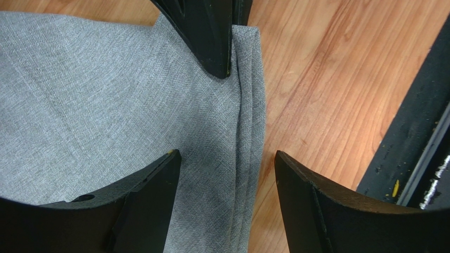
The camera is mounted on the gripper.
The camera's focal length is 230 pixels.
Query: What is the distance that the fingertips are from the cloth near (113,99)? (in cm) Just the number.
Result: 9.8
